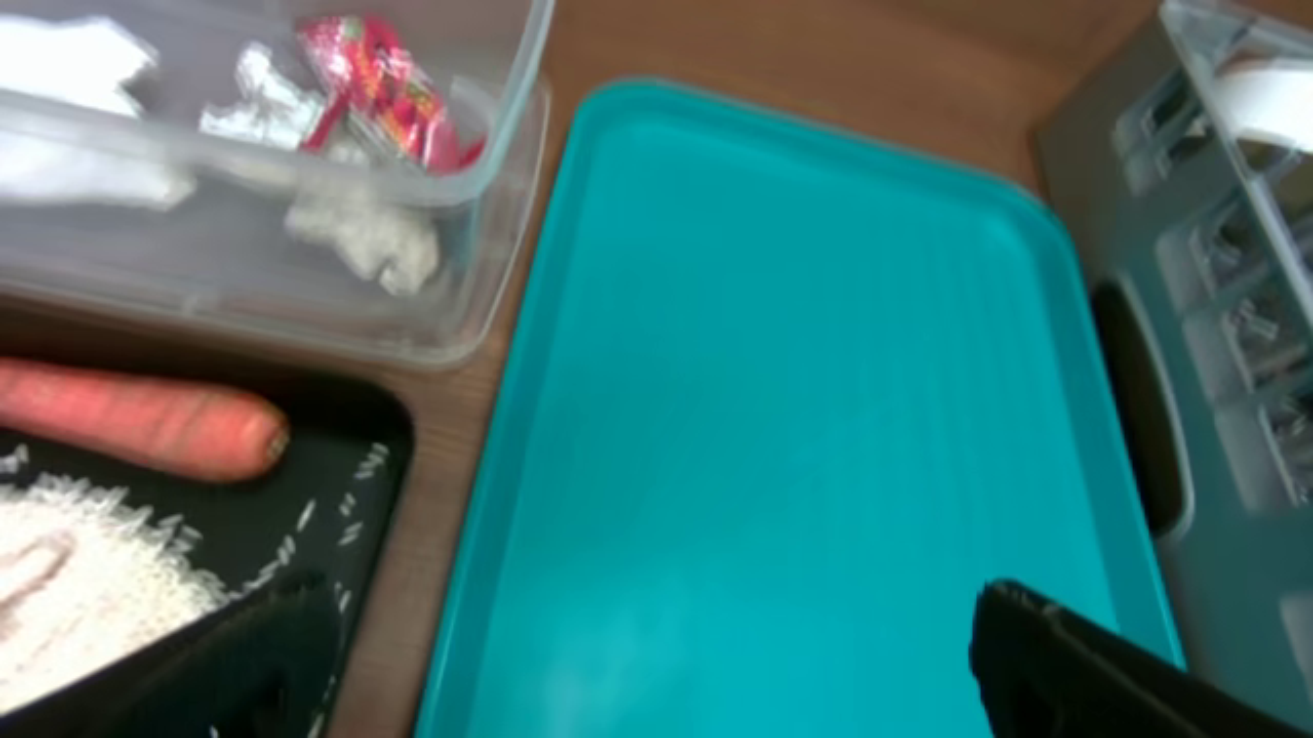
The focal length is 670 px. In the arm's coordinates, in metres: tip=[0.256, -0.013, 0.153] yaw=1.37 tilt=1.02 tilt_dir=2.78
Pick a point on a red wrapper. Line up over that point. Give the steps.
Red wrapper: pixel (376, 80)
Spot straight below the gripper: (536, 702)
Error right in the image ≈ -0.106 m
Error up in the image ≈ 0.263 m
Image right, in the arm's axes = (cos(yaw), sin(yaw)) = (cos(1.37), sin(1.37)) = (0.199, 0.980)
Image up, in the arm's axes = (-sin(yaw), cos(yaw)) = (-0.980, 0.199)
Move = error right × image right + error up × image up = -0.106 × (0.199, 0.980) + 0.263 × (-0.980, 0.199) = (-0.279, -0.052) m
Target = tip + move = (0.256, -0.013) + (-0.279, -0.052) = (-0.023, -0.065) m
Distance to move = √((-0.279)² + (-0.052)²) = 0.284 m
Lined up to begin with (within 0.02 m)? 0.284 ≥ 0.02, so no
